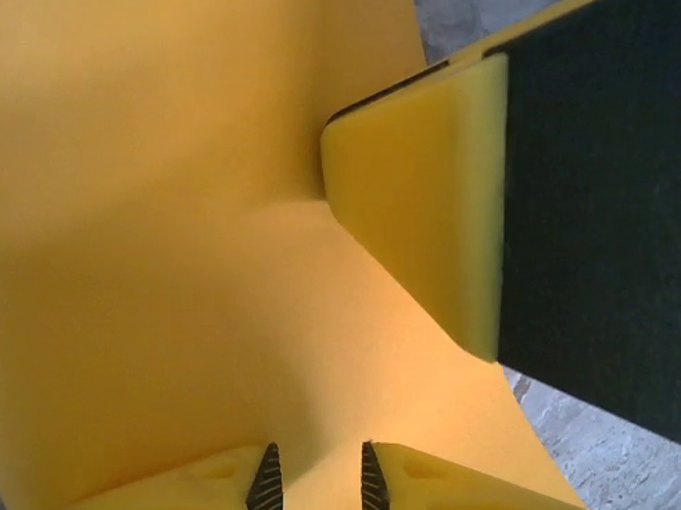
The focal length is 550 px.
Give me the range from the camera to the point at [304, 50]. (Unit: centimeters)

The camera is 8.8 cm from the point at [304, 50].

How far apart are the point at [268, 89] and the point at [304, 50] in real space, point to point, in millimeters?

I get 9 mm.

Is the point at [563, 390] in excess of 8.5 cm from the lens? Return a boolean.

false

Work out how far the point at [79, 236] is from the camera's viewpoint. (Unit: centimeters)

Maybe 7.0 cm.

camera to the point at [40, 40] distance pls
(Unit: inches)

2.6 in.

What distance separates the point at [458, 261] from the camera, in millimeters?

The depth is 63 mm.

